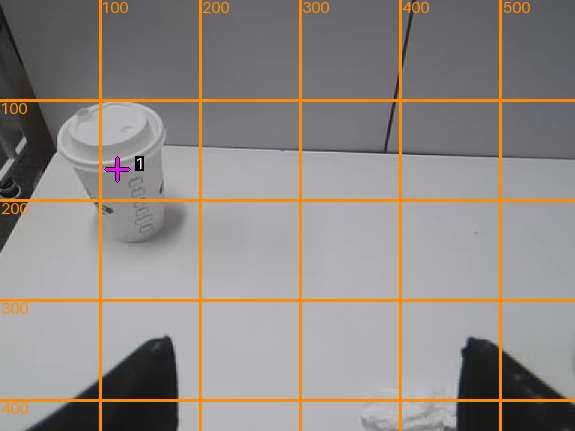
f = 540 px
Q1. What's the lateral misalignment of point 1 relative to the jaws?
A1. Left by 0.160 m.

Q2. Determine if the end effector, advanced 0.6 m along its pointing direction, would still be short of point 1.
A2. No.

